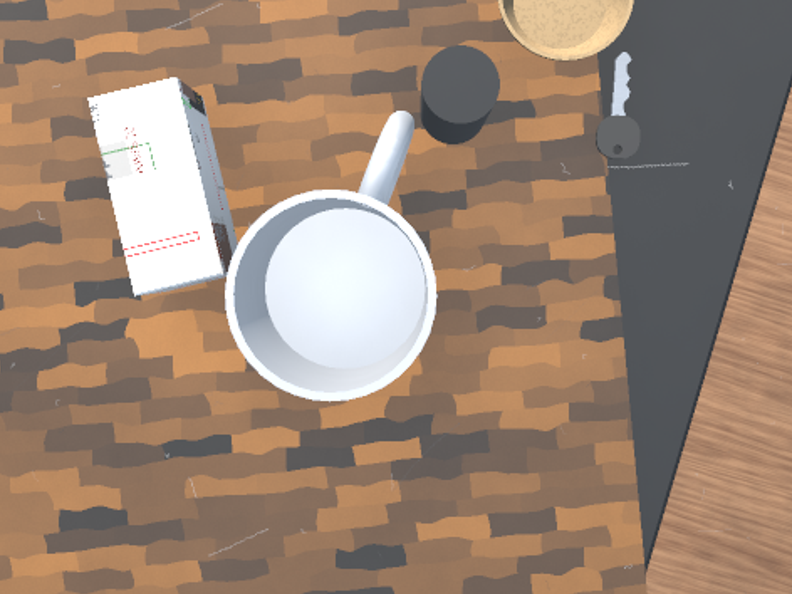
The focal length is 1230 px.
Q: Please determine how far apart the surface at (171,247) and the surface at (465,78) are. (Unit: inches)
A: 5.0 inches
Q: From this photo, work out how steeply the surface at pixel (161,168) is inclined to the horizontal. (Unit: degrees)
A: 0 degrees
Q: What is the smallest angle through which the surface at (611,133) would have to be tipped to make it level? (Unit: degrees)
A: 0 degrees
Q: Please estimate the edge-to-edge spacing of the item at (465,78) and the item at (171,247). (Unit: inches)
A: 3.5 inches
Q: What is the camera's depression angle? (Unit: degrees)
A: 88 degrees
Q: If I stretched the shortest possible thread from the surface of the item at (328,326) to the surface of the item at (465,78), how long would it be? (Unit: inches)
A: 0.2 inches
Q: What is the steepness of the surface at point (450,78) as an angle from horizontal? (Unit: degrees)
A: 0 degrees
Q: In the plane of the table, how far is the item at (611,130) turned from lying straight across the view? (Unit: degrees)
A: 85 degrees
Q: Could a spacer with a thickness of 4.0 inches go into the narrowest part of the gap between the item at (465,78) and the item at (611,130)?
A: no
